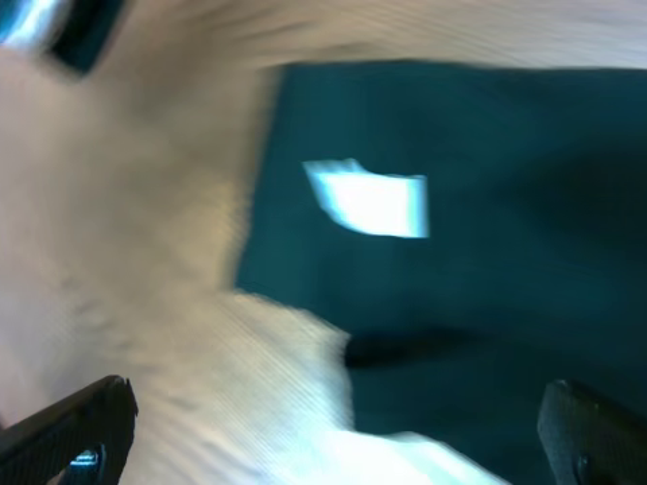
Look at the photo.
The depth of point (239, 190) is 31 centimeters.
Comparing point (334, 81) and point (46, 115), the more distant object is point (46, 115).
Of point (19, 375) and point (479, 174), the one farther from the camera is point (19, 375).
Along the camera's viewing axis, point (531, 328) is 21 centimeters out.
Point (445, 85) lies at roughly 24 centimeters from the camera.
The Euclidean distance from point (479, 174) to point (334, 81) measures 11 centimeters.
